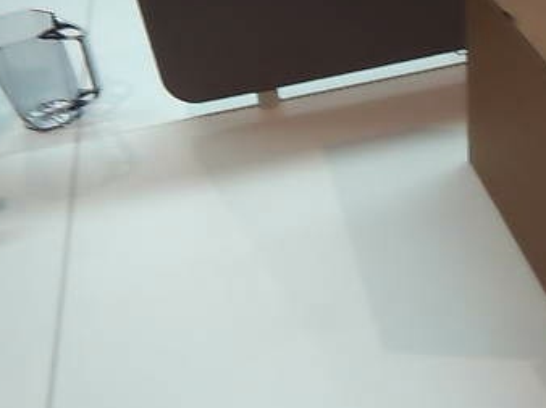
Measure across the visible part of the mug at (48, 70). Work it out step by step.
True size ≈ 12.2 cm
Edge pixels: (14, 12), (76, 117)
Apparent size = sqrt((76 - 14)^2 + (117 - 12)^2) = 122 px
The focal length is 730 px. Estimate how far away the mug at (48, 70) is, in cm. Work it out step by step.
Distance = focal length * true size / apparent size = 730 * 12.2 / 122 = 73.0 cm
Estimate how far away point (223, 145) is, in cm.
72.3
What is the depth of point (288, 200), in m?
0.644
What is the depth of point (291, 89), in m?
0.788
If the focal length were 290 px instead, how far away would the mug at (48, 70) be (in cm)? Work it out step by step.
Distance = focal length * true size / apparent size = 290 * 12.2 / 122 = 29.0 cm
